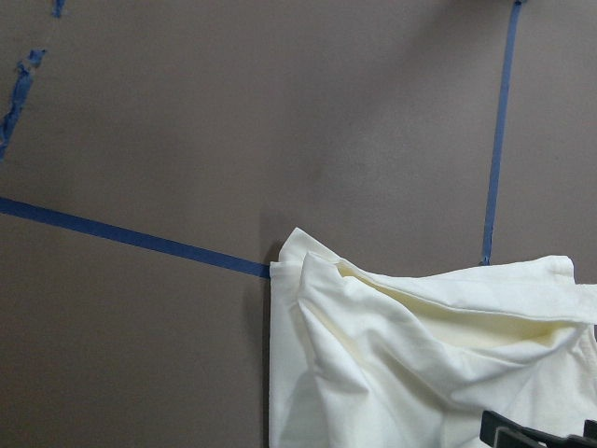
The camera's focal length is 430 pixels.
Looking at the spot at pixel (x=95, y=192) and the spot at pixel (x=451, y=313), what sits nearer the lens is the spot at pixel (x=95, y=192).
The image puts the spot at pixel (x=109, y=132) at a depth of 0.316 m.
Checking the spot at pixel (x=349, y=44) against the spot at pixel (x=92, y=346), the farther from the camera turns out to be the spot at pixel (x=349, y=44).
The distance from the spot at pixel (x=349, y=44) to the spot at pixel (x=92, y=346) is 0.322 m.
